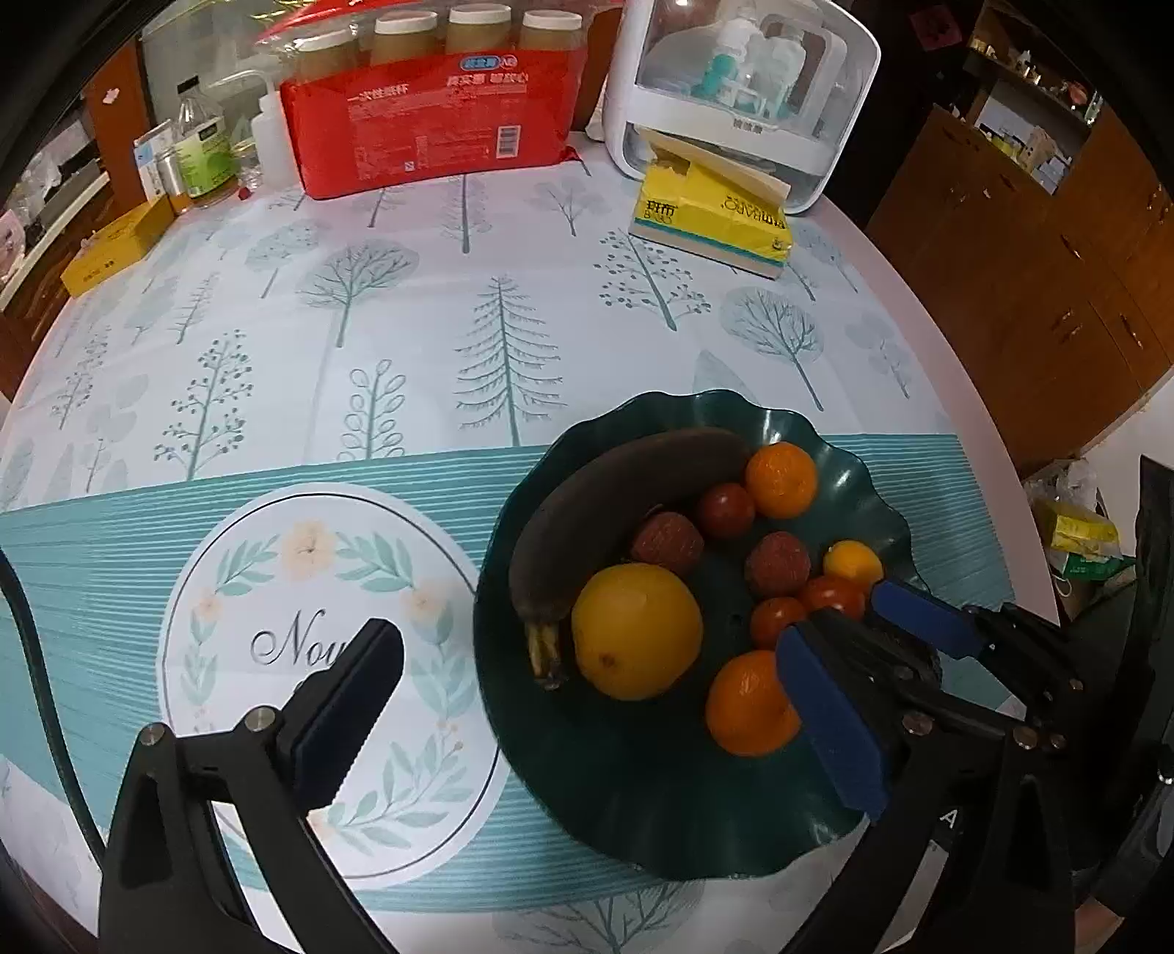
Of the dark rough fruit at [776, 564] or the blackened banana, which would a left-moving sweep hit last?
The blackened banana
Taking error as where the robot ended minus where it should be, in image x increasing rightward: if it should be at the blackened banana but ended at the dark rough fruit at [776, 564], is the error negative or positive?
Positive
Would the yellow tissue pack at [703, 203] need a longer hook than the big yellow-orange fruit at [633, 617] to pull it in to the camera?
Yes
